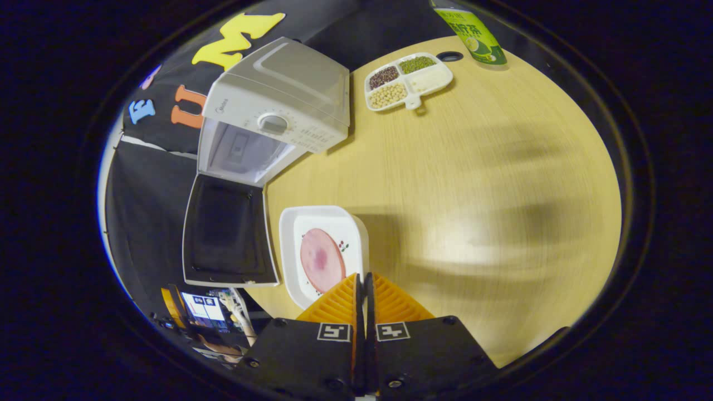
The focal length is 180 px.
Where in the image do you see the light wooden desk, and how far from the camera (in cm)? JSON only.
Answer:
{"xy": [473, 184], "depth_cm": 15.3}

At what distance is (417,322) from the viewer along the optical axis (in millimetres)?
63

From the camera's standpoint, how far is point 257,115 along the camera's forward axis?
184mm

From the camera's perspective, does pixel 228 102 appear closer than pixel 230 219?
Yes

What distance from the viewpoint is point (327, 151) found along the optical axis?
0.332 m

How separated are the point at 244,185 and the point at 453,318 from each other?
59.4cm

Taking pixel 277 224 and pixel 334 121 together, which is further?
pixel 277 224

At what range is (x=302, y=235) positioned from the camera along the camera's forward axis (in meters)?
0.226

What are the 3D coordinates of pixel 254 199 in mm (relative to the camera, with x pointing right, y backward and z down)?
(-325, -484, -17)

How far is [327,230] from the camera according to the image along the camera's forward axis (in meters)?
0.194

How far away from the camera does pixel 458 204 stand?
162mm

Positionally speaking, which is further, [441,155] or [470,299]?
[441,155]

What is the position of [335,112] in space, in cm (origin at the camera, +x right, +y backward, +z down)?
(-4.0, -25.5, -17.1)

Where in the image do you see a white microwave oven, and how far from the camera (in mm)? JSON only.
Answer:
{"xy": [278, 100], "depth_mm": 175}

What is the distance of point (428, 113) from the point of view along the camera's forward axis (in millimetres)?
197

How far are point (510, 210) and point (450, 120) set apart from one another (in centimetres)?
13.7

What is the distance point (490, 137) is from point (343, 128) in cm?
21.7

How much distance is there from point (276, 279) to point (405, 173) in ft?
1.339

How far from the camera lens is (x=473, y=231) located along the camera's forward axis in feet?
0.481
